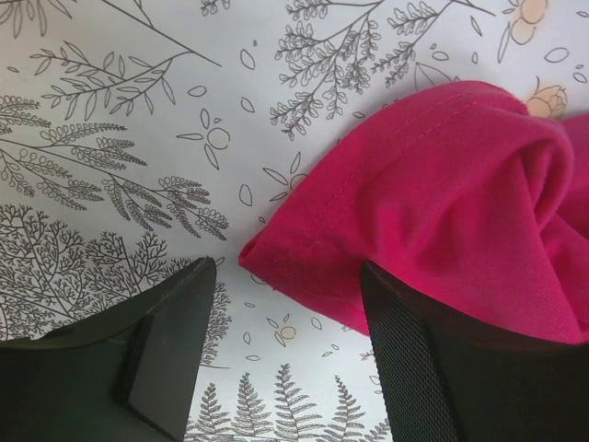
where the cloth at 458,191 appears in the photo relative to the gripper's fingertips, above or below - Above
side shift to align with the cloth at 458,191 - Right by 6.0 centimetres
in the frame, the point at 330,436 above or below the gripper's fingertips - Below
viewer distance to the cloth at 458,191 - 12.2 centimetres
